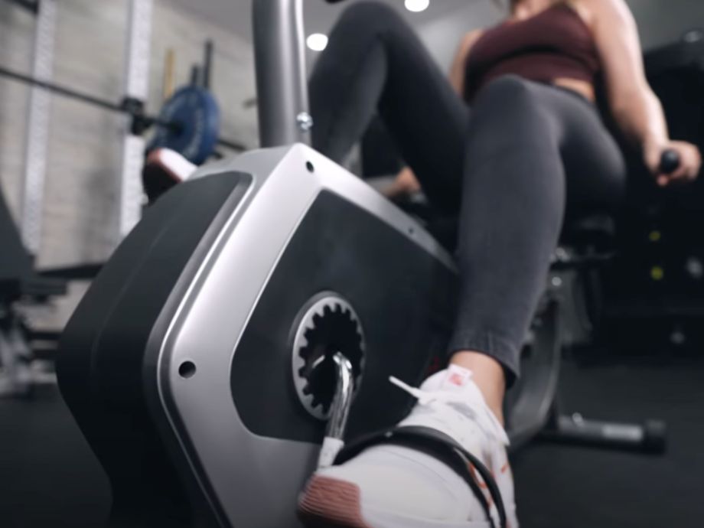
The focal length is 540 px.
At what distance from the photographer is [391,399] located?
60 cm

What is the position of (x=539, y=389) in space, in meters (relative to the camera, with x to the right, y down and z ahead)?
(0.36, 0.24, 1.04)

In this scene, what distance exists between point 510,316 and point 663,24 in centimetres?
334

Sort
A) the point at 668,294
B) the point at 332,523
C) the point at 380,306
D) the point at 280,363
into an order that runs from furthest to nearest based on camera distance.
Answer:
the point at 668,294 → the point at 380,306 → the point at 280,363 → the point at 332,523

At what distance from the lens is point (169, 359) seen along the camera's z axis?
0.38 m

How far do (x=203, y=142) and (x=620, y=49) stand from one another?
6.66 ft

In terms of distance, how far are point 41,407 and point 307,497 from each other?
124 cm

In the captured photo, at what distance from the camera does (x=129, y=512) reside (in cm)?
47

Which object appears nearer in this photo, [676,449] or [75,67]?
[676,449]

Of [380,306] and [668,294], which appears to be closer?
[380,306]

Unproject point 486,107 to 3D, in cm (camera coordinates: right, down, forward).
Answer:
(17, -20, 70)

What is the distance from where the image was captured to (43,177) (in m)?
2.74

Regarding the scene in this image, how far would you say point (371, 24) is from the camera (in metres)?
0.77

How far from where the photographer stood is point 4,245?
1611mm

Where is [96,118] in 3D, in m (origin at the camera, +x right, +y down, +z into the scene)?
(-1.46, -0.83, 3.09)

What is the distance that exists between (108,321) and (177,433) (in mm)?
112

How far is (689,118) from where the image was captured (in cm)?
253

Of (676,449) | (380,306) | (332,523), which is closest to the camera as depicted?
(332,523)

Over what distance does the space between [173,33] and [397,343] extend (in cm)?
361

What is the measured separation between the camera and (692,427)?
4.06 feet

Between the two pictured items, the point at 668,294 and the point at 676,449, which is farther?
the point at 668,294

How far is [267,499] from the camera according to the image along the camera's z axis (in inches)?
17.2

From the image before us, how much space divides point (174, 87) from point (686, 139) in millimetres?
2951
